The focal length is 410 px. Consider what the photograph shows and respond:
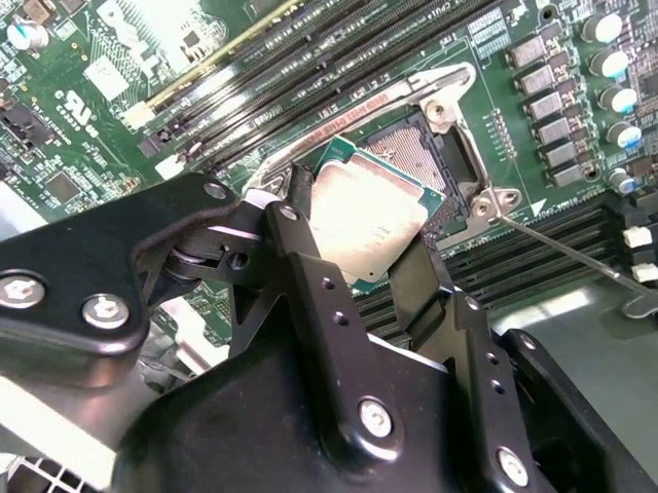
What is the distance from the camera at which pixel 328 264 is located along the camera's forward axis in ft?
0.302

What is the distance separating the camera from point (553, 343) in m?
0.185

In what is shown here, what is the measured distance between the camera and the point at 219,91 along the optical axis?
151 millimetres

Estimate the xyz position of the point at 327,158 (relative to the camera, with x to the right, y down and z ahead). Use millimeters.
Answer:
(0, -29, 137)

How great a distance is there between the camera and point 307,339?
73mm

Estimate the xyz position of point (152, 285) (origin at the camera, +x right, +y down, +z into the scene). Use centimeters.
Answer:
(-3.9, 0.9, 9.1)

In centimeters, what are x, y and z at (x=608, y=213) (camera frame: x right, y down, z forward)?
(11.5, -1.3, 16.5)

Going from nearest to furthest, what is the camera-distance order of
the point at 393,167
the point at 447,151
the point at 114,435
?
1. the point at 114,435
2. the point at 393,167
3. the point at 447,151

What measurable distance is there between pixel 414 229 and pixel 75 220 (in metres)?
0.106

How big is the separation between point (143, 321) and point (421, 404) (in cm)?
5.2

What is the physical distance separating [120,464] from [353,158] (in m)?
0.108

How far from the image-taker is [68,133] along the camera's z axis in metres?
0.166

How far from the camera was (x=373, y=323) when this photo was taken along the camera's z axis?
0.693 feet

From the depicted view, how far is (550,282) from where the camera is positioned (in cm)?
19.2

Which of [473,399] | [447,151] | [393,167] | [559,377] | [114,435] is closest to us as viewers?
[114,435]

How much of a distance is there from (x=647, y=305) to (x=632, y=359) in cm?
2.6

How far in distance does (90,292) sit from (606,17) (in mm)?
163

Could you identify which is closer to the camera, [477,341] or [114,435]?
[114,435]

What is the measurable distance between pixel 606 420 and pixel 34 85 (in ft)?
0.833

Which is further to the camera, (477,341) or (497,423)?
(477,341)

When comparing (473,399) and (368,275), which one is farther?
(368,275)

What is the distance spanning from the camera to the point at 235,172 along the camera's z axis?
0.171 m

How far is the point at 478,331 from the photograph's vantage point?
0.345ft
